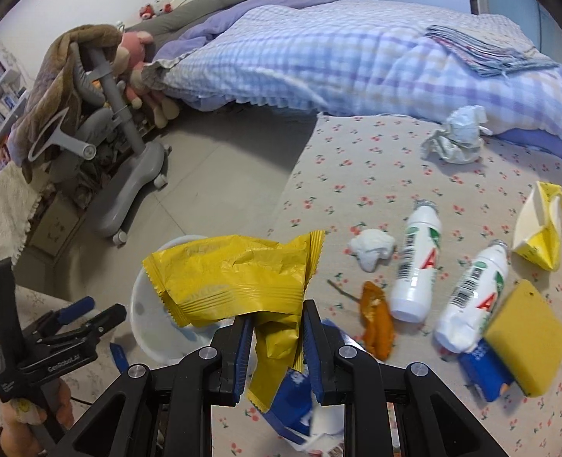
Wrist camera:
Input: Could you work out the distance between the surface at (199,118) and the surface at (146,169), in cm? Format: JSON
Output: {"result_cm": 52.5}
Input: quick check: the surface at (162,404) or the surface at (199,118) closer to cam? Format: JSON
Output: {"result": "surface at (162,404)"}
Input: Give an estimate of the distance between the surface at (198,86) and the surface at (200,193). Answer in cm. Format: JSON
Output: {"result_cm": 45.6}
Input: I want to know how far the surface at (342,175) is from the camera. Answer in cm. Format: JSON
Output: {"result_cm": 29.6}
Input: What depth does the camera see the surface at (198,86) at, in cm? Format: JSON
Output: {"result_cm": 81.4}
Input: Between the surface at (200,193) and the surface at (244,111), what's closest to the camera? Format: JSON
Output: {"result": "surface at (200,193)"}
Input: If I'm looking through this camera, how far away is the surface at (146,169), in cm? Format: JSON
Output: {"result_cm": 96.9}
